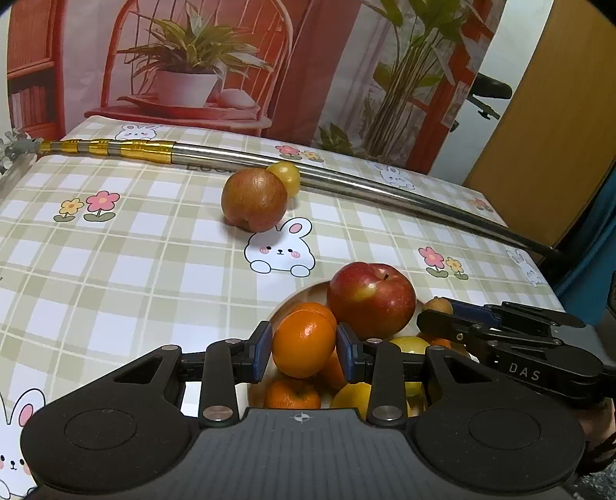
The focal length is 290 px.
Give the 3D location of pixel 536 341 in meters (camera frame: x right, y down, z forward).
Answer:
(0.145, 0.051, 0.128)

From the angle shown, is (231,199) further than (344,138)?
No

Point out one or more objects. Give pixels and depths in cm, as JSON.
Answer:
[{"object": "steel pole", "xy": [347, 183], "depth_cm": 37.8}, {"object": "printed backdrop", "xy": [308, 58], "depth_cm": 52.1}]

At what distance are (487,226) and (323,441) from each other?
523 millimetres

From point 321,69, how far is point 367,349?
640mm

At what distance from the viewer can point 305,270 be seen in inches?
10.90

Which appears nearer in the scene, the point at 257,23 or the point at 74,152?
the point at 74,152

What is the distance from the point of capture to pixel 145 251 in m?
0.235

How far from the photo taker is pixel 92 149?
0.299m

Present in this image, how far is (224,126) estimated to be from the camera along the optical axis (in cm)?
60.9

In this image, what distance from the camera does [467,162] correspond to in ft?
3.413

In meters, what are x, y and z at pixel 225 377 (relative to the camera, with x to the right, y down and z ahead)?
(-0.022, 0.035, 0.077)

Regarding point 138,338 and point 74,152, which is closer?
point 138,338

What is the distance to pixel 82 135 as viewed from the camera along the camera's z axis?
33.8 centimetres

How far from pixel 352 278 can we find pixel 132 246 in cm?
19.7

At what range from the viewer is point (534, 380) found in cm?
11.0

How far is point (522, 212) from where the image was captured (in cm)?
55.1

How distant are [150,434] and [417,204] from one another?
1.407 feet
